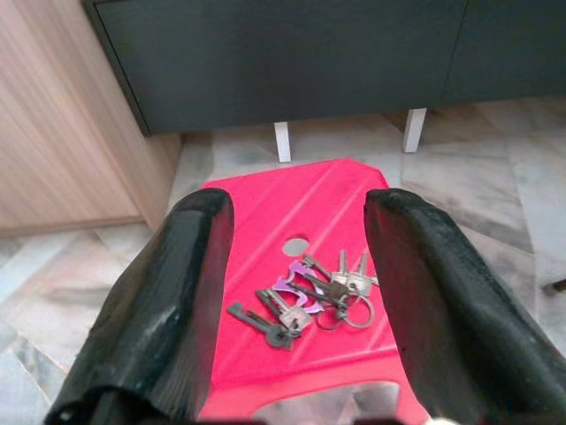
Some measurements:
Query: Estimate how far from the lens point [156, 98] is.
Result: About 87.1 centimeters.
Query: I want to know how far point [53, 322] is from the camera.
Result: Estimated at 85.7 centimeters.
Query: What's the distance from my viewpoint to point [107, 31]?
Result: 74.8 centimeters or so.
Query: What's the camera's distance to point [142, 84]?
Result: Maybe 84.2 centimeters.
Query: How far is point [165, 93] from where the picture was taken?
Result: 86.2 centimeters.
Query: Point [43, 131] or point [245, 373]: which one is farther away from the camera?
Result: Point [43, 131] is further.
